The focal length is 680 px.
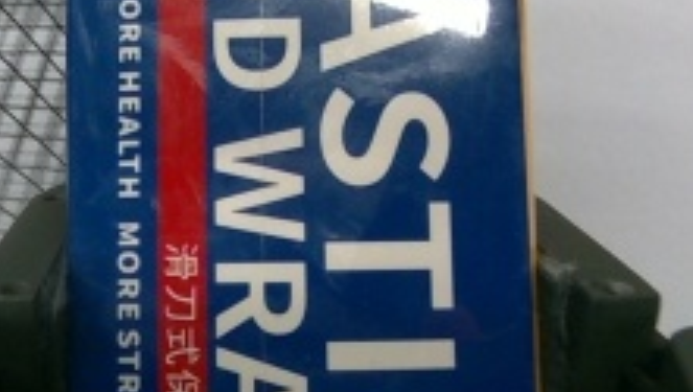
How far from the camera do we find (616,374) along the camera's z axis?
0.08 meters

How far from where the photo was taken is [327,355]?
7.5 centimetres

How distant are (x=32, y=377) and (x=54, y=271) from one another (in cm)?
1.2

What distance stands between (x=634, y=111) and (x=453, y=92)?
0.544 ft

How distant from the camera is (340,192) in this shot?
0.251ft

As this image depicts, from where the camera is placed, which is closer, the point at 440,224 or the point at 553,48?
the point at 440,224

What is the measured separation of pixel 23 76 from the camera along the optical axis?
0.25m

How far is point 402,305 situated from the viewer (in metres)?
0.08

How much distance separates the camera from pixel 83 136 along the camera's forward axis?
7.4 centimetres

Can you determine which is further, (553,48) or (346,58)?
(553,48)

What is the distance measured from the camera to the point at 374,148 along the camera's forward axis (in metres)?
0.08

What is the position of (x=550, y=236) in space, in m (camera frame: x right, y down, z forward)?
(0.024, 0.005, 0.087)

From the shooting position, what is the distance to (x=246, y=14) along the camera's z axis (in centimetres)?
7.7

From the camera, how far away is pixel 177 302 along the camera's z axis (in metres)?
0.07

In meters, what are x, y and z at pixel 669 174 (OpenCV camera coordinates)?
(0.094, -0.006, 0.217)

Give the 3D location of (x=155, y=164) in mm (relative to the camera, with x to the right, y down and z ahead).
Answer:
(-22, -4, 74)

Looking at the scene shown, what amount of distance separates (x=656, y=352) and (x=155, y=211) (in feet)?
0.18

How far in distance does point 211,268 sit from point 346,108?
2.3 cm

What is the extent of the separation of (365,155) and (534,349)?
28 millimetres
